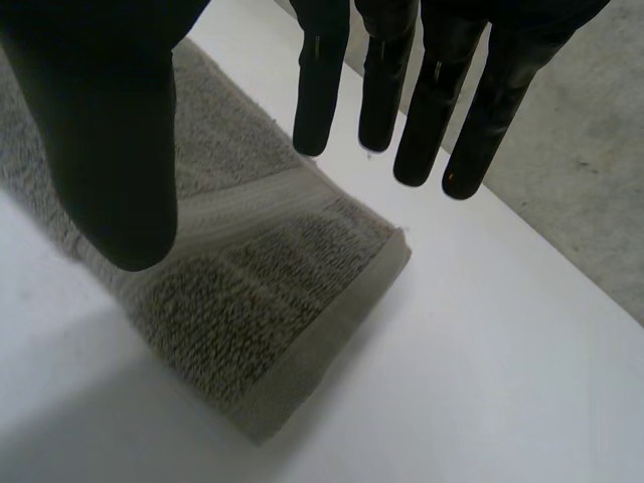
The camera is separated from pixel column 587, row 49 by 0.51 m.
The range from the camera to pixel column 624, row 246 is 0.54 m.
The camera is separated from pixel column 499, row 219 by 0.55 m.
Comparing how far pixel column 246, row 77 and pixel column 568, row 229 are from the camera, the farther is pixel column 568, row 229.
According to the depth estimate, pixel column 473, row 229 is 0.50 m from the camera.
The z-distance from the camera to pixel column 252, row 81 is 0.50 m.
